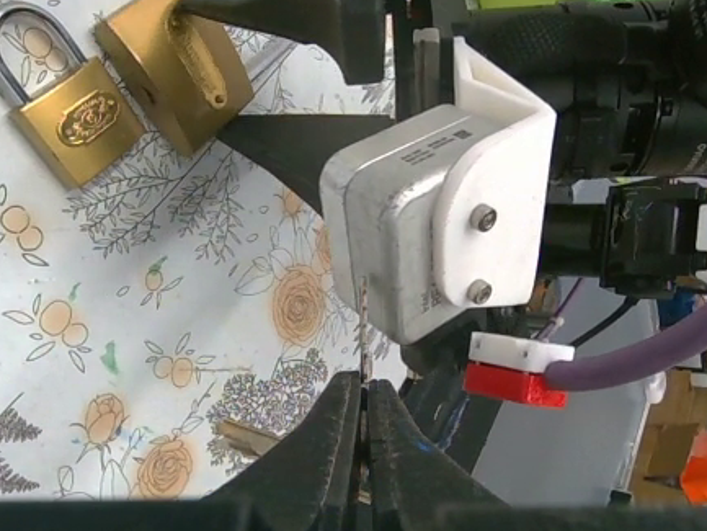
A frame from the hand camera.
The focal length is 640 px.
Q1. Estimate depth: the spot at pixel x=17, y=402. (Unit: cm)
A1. about 21.9cm

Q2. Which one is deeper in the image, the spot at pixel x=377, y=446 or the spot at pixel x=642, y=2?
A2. the spot at pixel x=642, y=2

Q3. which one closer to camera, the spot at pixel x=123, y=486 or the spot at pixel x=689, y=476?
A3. the spot at pixel x=123, y=486

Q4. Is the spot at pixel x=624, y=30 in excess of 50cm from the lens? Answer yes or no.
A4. no

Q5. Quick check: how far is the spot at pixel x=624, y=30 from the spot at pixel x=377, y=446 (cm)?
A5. about 15.7cm

